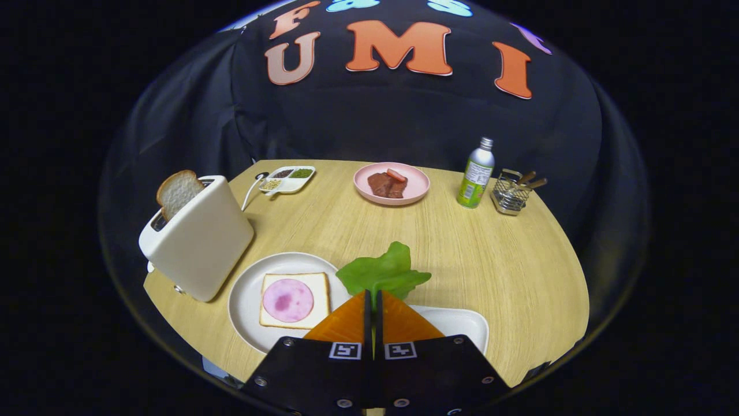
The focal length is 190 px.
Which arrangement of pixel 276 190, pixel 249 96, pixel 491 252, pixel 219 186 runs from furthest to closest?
1. pixel 249 96
2. pixel 276 190
3. pixel 491 252
4. pixel 219 186

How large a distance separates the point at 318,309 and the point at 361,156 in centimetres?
67.6

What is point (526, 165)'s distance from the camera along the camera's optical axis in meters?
0.547

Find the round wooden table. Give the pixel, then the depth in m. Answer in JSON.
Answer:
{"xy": [491, 266], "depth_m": 0.303}

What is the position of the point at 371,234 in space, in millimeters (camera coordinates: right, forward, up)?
(-6, 371, -43)

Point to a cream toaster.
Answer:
[199, 240]

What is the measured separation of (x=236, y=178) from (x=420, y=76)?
786mm

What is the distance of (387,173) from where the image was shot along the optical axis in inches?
20.18

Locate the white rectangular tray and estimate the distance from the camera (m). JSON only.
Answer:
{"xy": [462, 323], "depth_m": 0.205}

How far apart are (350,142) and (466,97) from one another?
48.8 cm

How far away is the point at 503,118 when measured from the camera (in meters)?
0.460

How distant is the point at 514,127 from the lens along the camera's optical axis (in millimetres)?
466

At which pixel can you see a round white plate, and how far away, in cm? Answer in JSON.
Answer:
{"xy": [248, 300], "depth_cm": 22.3}

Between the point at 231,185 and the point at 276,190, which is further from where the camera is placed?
the point at 231,185

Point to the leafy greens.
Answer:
(383, 271)

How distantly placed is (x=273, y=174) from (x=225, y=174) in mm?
530

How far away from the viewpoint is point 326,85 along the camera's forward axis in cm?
54.2

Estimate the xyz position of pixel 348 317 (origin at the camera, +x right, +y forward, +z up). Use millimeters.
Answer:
(-16, 99, -71)

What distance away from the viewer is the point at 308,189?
19.86 inches

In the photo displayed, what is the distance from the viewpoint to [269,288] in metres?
0.234

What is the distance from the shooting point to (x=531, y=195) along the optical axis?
51.2cm

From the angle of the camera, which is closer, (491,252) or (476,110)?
(491,252)
